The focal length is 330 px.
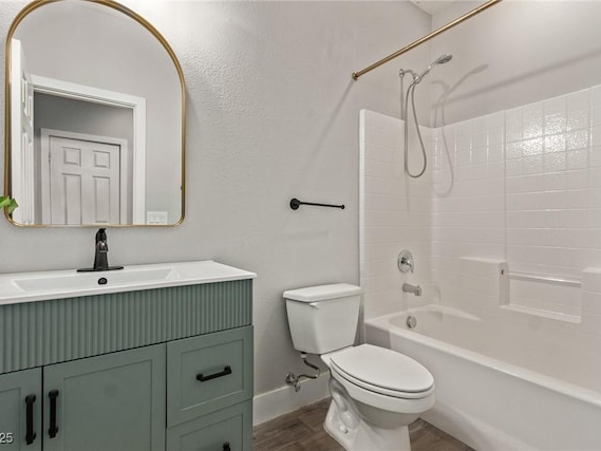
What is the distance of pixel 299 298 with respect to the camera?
5.78ft

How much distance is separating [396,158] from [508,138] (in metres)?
0.72

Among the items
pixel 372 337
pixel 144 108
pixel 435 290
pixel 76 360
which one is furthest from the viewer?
pixel 435 290

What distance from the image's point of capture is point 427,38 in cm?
185

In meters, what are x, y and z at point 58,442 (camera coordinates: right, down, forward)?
(-0.70, 0.62, 0.93)

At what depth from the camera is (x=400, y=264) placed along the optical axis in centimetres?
241

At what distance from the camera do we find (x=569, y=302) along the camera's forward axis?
1960 millimetres

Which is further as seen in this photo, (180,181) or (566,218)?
(566,218)

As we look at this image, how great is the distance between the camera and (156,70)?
1.50 metres

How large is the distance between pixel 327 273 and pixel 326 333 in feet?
1.37

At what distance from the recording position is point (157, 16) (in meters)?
1.50

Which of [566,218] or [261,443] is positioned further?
[566,218]

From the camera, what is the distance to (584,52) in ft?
6.47

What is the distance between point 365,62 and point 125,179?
1.74 metres

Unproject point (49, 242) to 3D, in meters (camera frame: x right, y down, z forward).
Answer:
(-0.99, 0.07, 1.28)

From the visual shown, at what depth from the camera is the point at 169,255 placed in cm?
154

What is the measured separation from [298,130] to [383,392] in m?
1.42

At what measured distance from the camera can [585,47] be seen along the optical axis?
1.97 m

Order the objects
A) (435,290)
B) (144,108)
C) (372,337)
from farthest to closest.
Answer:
1. (435,290)
2. (372,337)
3. (144,108)

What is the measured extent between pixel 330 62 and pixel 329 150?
557mm

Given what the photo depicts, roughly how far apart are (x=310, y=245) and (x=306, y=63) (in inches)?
43.1

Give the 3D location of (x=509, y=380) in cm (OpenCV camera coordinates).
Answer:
(92, 69, 149)

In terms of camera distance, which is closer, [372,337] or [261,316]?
[261,316]
